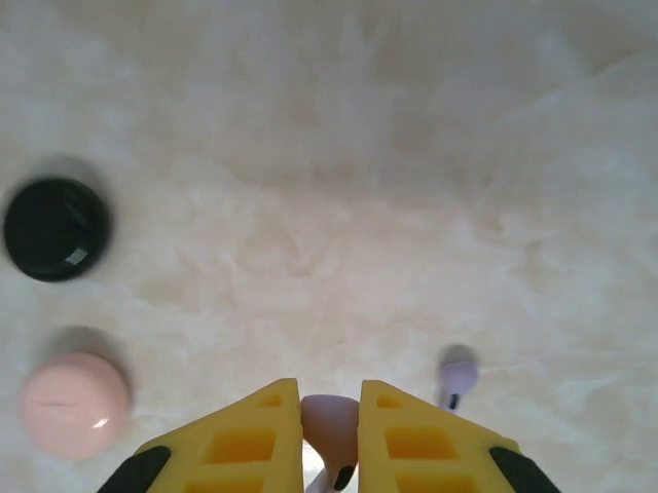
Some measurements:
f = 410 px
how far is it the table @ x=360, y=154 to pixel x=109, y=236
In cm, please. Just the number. 12.6
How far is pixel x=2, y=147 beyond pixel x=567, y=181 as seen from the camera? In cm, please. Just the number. 2.6
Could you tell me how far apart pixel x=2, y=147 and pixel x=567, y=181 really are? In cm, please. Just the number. 26.5
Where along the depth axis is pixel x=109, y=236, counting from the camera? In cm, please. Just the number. 19.3
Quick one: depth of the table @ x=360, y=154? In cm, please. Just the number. 18.0
